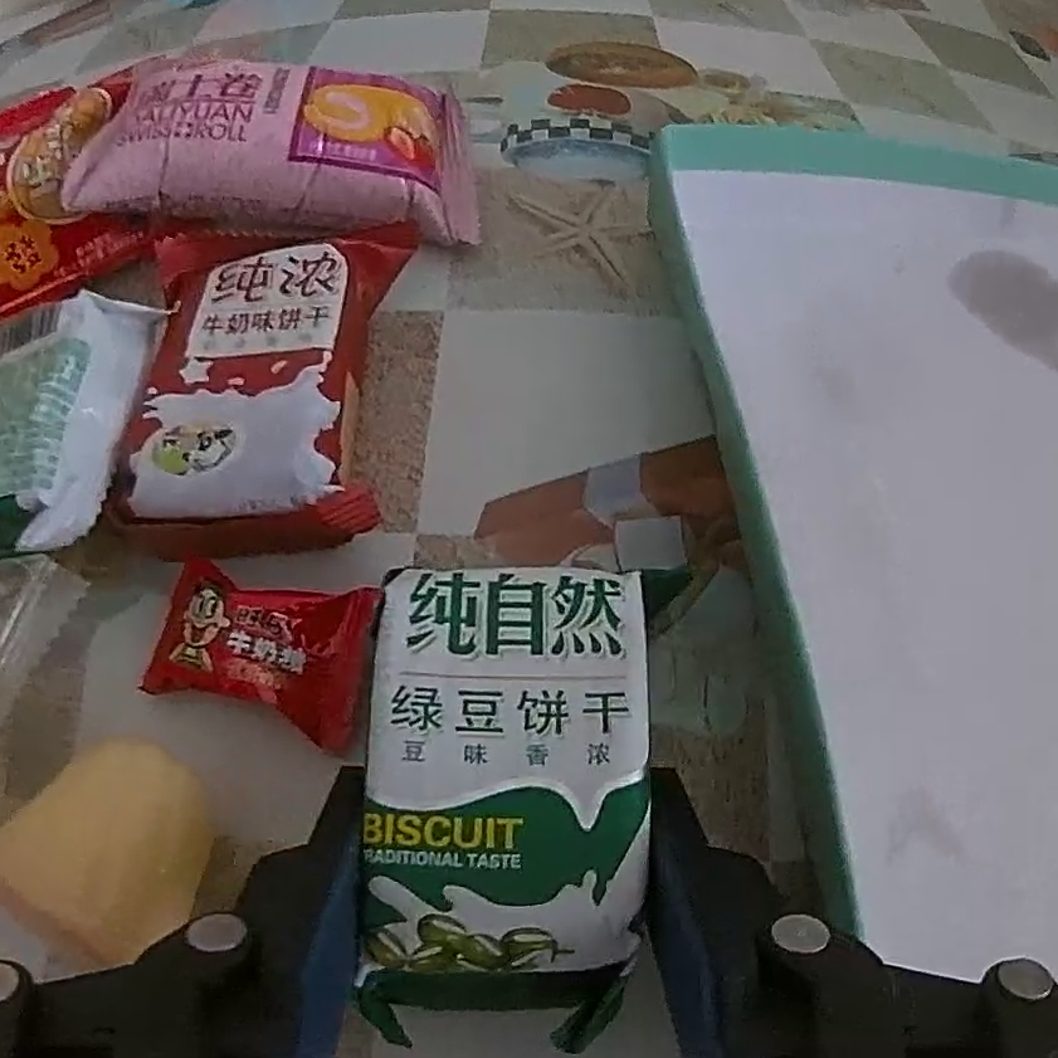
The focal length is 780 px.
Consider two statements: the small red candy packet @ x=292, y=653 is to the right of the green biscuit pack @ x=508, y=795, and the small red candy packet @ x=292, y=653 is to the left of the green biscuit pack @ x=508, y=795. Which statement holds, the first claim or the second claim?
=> the second claim
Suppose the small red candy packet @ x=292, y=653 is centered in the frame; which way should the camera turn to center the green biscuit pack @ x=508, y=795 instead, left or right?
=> right
